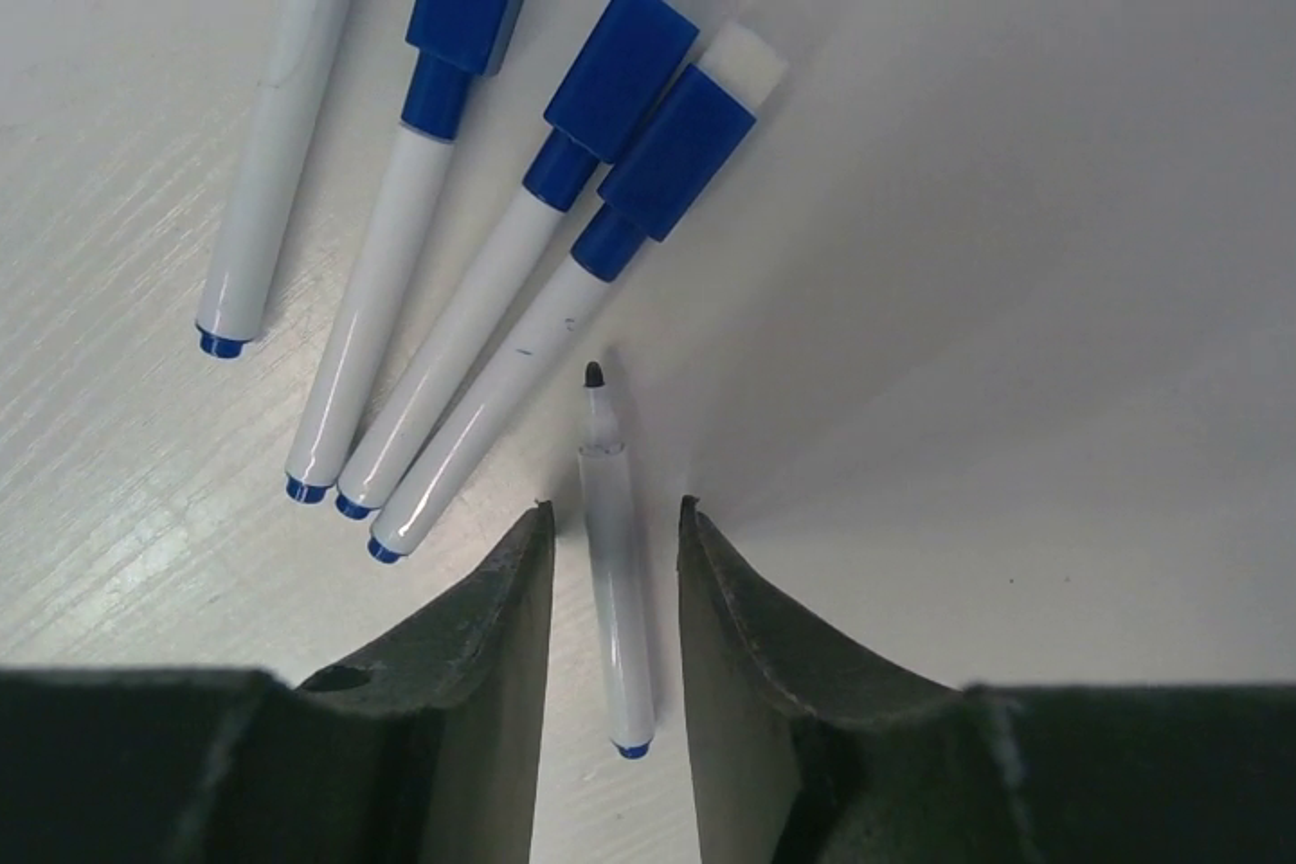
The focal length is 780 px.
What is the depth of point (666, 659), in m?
0.165
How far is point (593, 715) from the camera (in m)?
0.172
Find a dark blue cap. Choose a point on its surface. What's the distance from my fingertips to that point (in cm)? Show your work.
Where the fingertips would meet: pixel (615, 520), depth ≈ 14.9 cm
Dark blue cap: pixel (461, 53), depth ≈ 11.3 cm
Ahead = object depth − fingertip depth = 11.3 − 14.9 = -3.6 cm
Right of the fingertips ≈ -2.2 cm
Down from the fingertips ≈ -7.2 cm
Total distance = √(ahead² + right² + down²) = √((-3.6)² + (-2.2)² + (-7.2)²) = 8.3 cm
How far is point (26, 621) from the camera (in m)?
0.172
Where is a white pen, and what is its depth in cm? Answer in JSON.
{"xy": [290, 89], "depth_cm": 12.2}
